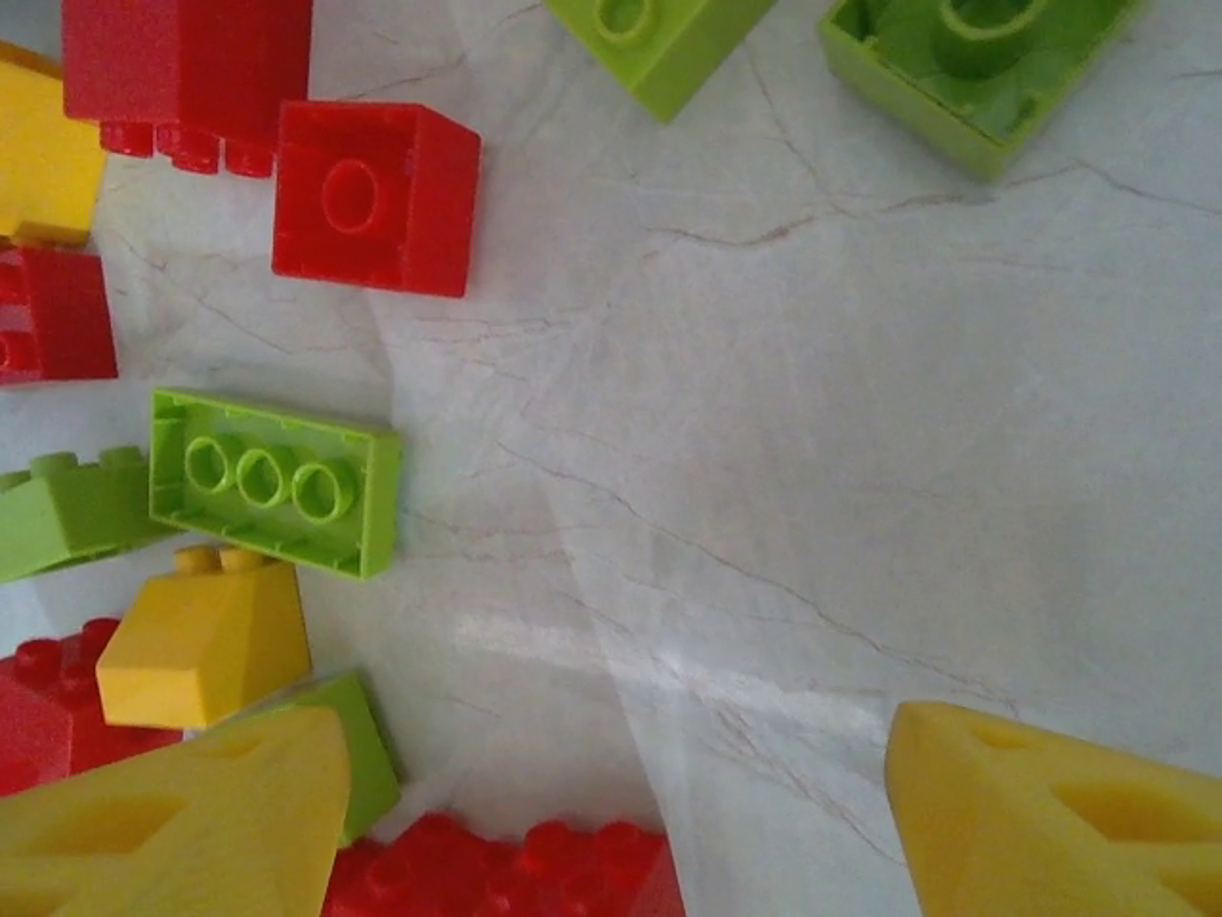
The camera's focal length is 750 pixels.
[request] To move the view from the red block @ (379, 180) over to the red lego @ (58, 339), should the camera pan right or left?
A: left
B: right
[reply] A
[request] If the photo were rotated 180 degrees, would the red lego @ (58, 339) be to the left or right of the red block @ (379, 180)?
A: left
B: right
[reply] B
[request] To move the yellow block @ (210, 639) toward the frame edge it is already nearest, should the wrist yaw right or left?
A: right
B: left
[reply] A
